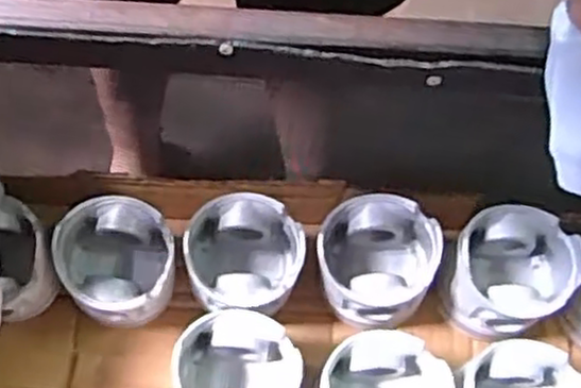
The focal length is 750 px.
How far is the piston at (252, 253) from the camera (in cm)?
62.4
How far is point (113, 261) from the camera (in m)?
0.58
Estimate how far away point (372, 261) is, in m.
0.59
